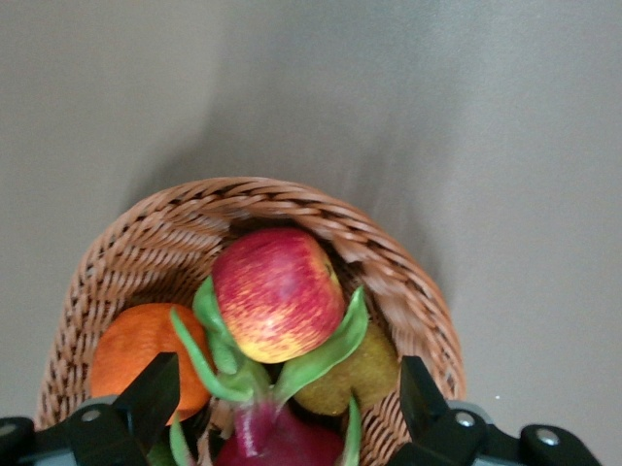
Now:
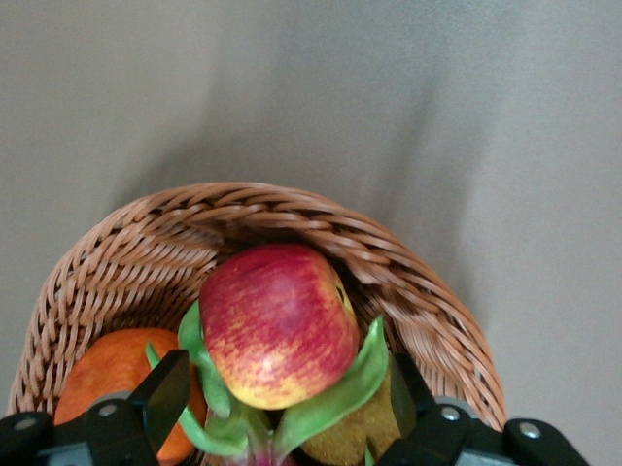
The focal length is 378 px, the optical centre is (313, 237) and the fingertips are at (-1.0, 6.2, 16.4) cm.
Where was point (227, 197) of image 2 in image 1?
[235, 189]
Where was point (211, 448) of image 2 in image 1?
[224, 394]
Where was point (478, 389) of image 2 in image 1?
[440, 345]
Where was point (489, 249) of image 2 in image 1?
[454, 233]
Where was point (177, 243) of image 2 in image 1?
[190, 229]
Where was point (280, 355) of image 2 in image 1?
[280, 315]
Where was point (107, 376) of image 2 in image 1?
[134, 340]
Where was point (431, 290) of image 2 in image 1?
[401, 264]
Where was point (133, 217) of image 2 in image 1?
[156, 207]
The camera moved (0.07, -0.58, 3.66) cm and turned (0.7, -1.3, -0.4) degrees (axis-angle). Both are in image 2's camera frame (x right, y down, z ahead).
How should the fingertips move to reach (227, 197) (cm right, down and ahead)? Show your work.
In image 1: (235, 189)
Lens distortion: small
Without the rotation = (235, 189) rotated by (-0.7, 1.3, 0.4) degrees = (244, 193)
Shift in x = 244 − 227 = 17 px
Pixels from centre = 244 − 313 = -69 px
Depth = (focal length × move right − pixels from centre × move ahead) / shift = (378 × 0.07 − (-69) × 3.66) / 17 = (26.46 − (-252.54)) / 17 = 279 / 17 = 16.4 cm
Right of the camera = (x − centre x) × depth / focal length = (227 − 313) × 16.4 / 378 = -3.7 cm
Down from the camera = (y − centre y) × depth / focal length = (197 − 237) × 16.4 / 378 = -1.7 cm
Offset = (right, down, depth) − fingertips = (-3.7, -1.7, 16.4) − (-1.0, 6.2, 16.4) = (-2.7, -7.9, 0.0) cm
Between the fingers? no
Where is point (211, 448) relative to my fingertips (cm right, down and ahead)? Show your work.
In image 1: (224, 394)
Lens distortion: small
Without the rotation = (224, 394) rotated by (-0.7, 1.3, 0.4) degrees = (231, 398)
Shift in y = 398 − 448 = -50 px
Pixels from centre = 398 − 237 = 161 px
Depth = (focal length × move down − pixels from centre × move ahead) / shift = (378 × (-0.58) − 161 × 3.66) / (-50) = (-219.24 − 589.26) / (-50) = -808.5 / (-50) = 16.2 cm
Right of the camera = (x − centre x) × depth / focal length = (211 − 313) × 16.2 / 378 = -4.4 cm
Down from the camera = (y − centre y) × depth / focal length = (448 − 237) × 16.2 / 378 = 9.0 cm
Offset = (right, down, depth) − fingertips = (-4.4, 9.0, 16.2) − (-1.0, 6.2, 16.4) = (-3.4, 2.8, -0.2) cm
Between the fingers? no
